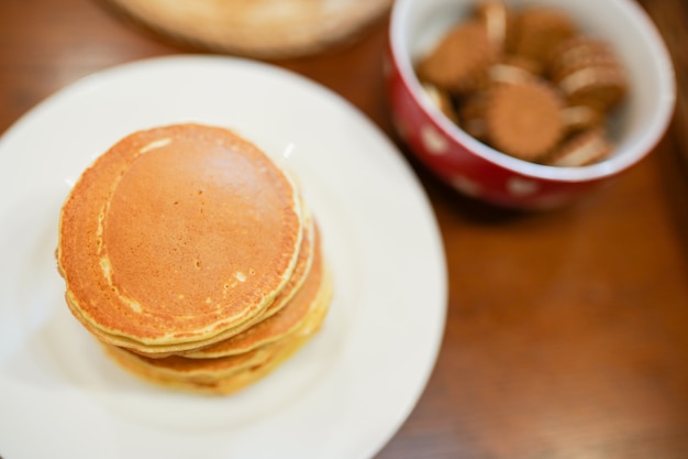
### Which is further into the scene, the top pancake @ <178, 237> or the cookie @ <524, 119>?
The cookie is farther.

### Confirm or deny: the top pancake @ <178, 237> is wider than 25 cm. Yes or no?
no

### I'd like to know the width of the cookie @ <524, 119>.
About 4 cm across.

